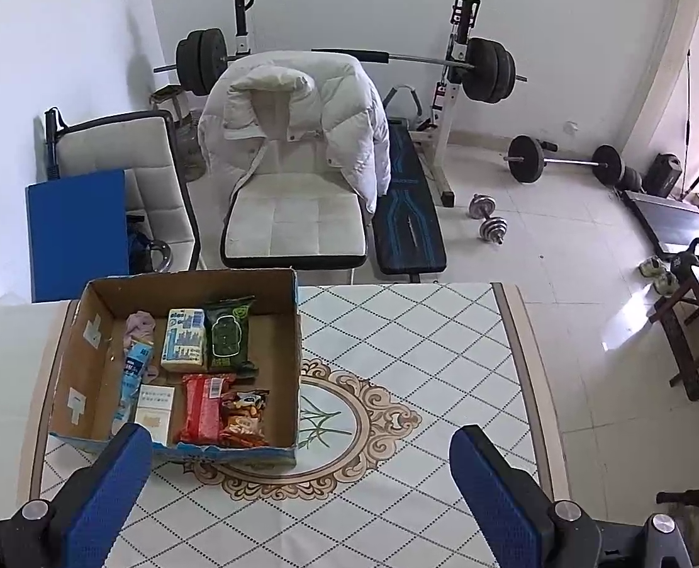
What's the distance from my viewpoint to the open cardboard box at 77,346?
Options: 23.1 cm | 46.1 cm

46.1 cm

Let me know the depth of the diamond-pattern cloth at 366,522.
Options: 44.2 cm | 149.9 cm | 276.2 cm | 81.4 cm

44.2 cm

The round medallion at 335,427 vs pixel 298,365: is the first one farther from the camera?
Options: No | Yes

Yes

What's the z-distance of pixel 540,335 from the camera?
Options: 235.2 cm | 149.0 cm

149.0 cm

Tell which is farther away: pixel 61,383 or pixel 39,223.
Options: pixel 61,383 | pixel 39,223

pixel 39,223

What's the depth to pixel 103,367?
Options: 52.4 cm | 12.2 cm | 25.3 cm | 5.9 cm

52.4 cm

